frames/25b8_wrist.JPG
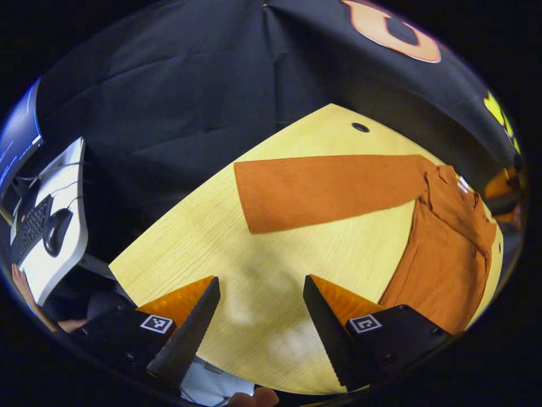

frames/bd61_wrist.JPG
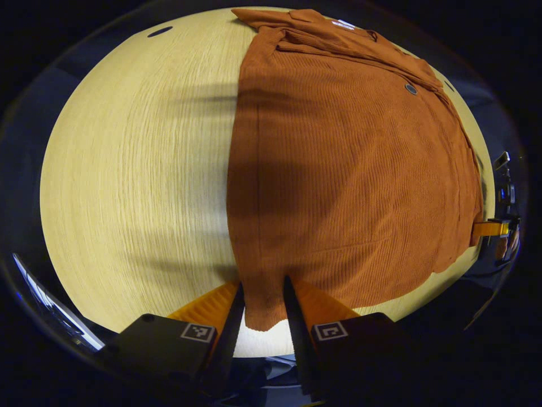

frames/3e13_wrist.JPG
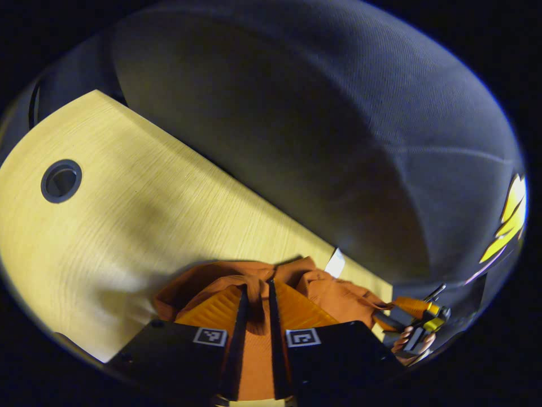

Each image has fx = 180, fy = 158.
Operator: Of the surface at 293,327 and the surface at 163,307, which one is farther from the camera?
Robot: the surface at 163,307
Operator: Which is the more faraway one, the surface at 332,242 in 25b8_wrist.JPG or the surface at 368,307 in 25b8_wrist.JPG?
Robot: the surface at 332,242 in 25b8_wrist.JPG
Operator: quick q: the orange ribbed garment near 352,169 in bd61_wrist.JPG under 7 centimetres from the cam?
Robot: no
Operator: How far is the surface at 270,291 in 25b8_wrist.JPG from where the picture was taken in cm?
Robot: 15.9 centimetres
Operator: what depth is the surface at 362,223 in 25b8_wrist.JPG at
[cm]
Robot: 22.1 centimetres
